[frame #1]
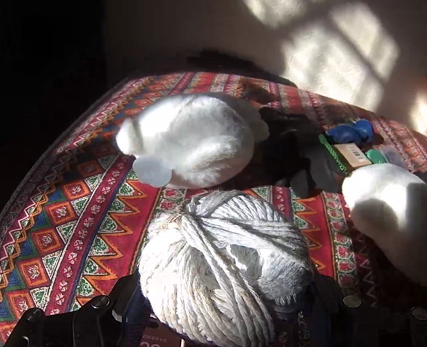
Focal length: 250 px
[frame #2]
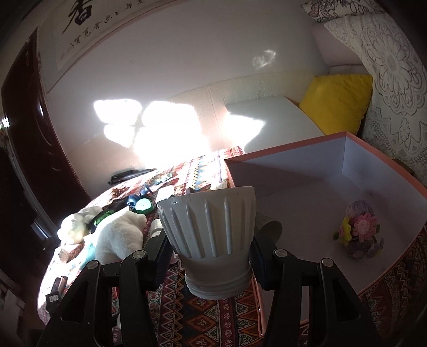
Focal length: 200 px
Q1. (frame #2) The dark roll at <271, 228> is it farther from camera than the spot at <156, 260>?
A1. yes

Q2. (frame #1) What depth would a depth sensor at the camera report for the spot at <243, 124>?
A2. about 269 millimetres

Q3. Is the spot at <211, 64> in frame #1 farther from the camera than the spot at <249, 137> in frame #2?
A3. yes

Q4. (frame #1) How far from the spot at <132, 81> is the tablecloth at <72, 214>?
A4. about 401 millimetres

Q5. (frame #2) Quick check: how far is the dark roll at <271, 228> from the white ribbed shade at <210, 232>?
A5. about 257 millimetres

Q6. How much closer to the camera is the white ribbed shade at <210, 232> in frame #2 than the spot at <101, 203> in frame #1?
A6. 196 millimetres

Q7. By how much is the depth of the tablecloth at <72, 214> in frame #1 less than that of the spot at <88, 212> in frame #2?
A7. 253 millimetres

